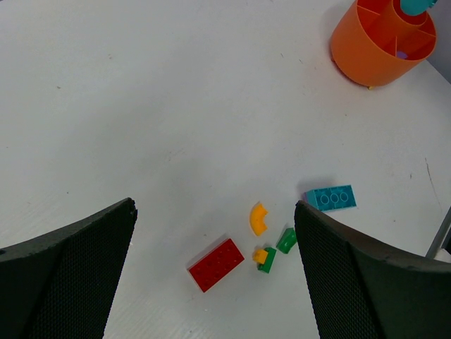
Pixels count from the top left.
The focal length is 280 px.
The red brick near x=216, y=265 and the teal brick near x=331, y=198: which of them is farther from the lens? the teal brick
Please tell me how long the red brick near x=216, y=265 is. 6.3 cm
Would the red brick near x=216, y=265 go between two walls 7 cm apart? yes
